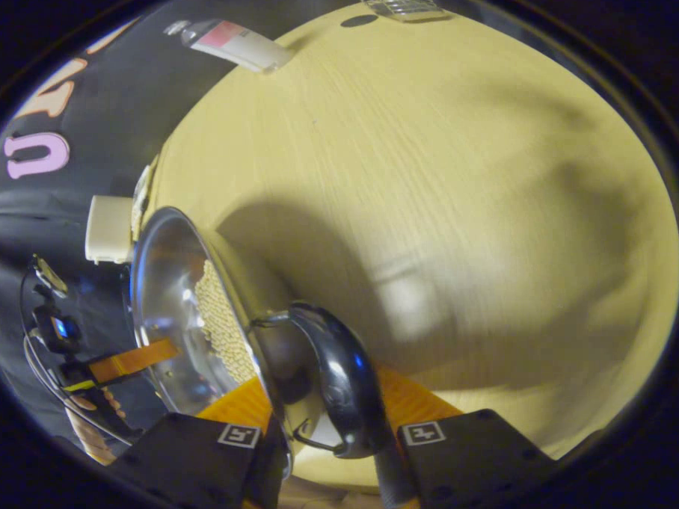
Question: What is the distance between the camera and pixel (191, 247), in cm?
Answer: Pixel (191, 247) sits 20.4 cm from the camera.

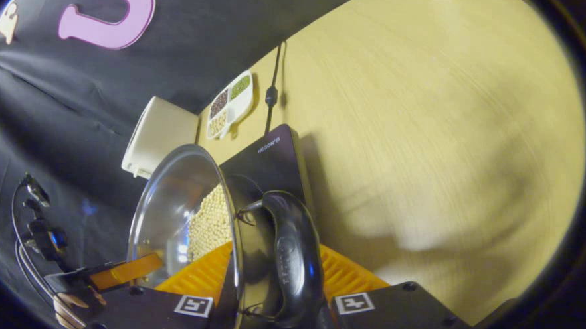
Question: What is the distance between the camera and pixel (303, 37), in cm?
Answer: Pixel (303, 37) sits 40.3 cm from the camera.

